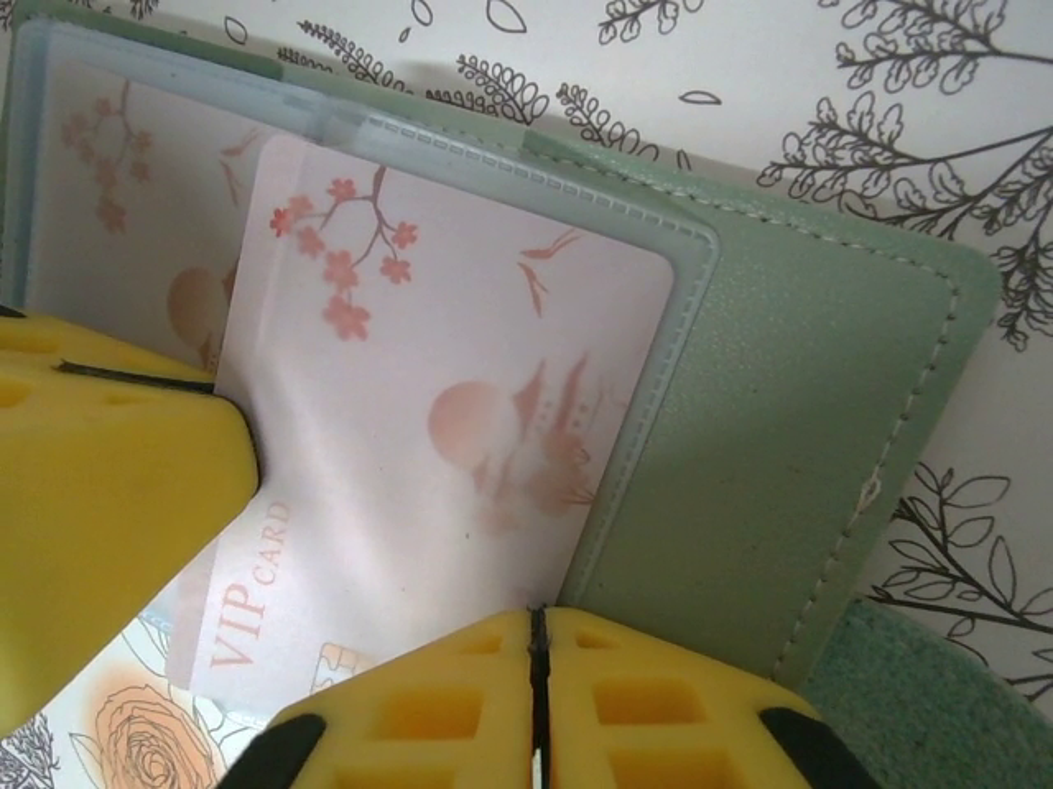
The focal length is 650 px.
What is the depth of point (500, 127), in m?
0.086
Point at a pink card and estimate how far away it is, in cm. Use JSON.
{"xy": [436, 346], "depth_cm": 8.9}
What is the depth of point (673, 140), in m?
0.081
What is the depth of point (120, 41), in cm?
10.7
